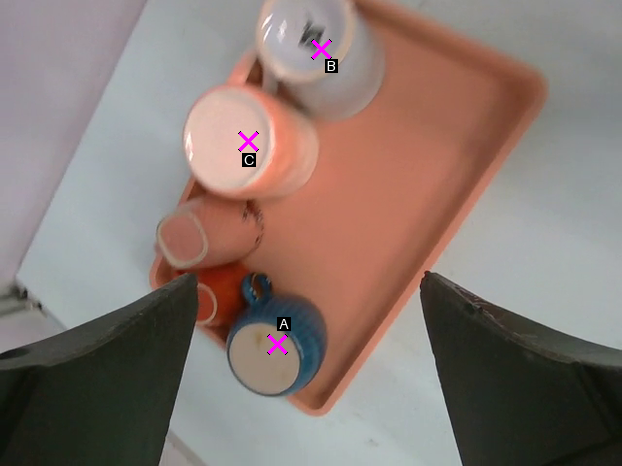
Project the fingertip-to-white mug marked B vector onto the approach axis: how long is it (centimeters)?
The white mug marked B lies ahead of the gripper tips, along the gripper axis, by 16.2 cm.
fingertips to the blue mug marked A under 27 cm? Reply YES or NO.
YES
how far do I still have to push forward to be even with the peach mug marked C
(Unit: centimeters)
The approach-axis offset between the TCP and the peach mug marked C is 13.7 cm.
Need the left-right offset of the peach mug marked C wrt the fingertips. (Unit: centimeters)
I need to move sideways to line up with the peach mug marked C, and the move is 4.3 cm left.
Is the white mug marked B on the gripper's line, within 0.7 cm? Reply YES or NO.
NO
